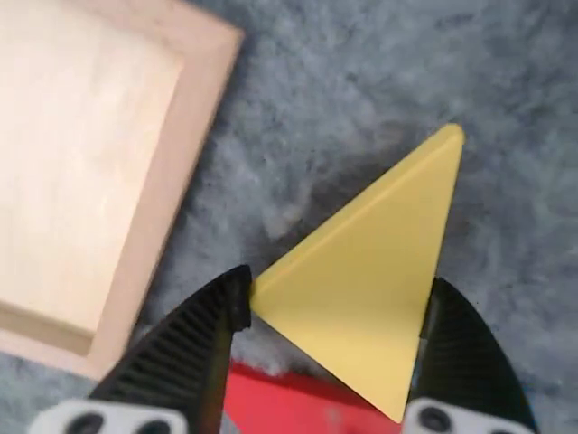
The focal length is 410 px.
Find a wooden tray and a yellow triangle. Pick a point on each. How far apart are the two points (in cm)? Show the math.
Wooden tray: at (111, 83), depth: about 10.1 cm
Yellow triangle: at (346, 296), depth: about 10.9 cm
Gap in the image plane: about 8.0 cm
Depth gap = 10.9 - 10.1 = 0.8 cm
Distance = sqrt(gap in the image plane^2 + depth gap^2) = sqrt(8.0^2 + 0.8^2) = 8.0 cm
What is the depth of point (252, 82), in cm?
10.2
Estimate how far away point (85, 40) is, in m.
0.10
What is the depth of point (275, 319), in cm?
11.5
